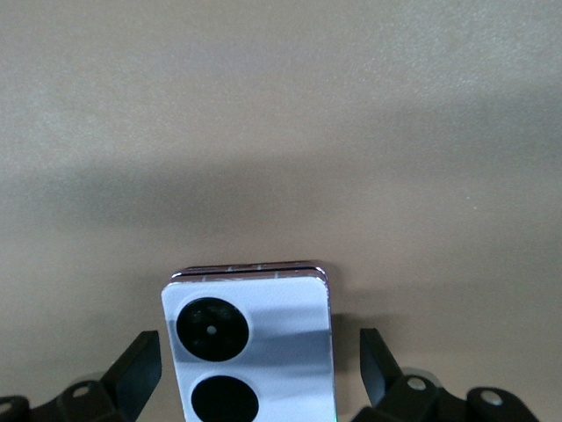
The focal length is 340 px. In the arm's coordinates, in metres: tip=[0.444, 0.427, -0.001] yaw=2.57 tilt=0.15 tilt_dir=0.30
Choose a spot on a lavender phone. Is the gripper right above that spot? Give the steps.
Lavender phone: pixel (263, 338)
Spot straight below the gripper: (260, 336)
Error right in the picture ≈ 0.004 m
Error up in the picture ≈ 0.011 m
Picture right, in the arm's axes = (cos(yaw), sin(yaw)) = (cos(2.57), sin(2.57)) = (-0.841, 0.541)
Picture up, in the arm's axes = (-sin(yaw), cos(yaw)) = (-0.541, -0.841)
Move = error right × picture right + error up × picture up = 0.004 × (-0.841, 0.541) + 0.011 × (-0.541, -0.841) = (-0.009, -0.007) m
Goal = tip + move = (0.444, 0.427) + (-0.009, -0.007) = (0.435, 0.420) m
Length of the move = √((-0.009)² + (-0.007)²) = 0.011 m
Lined up (within 0.02 m)? 0.011 < 0.02, so yes
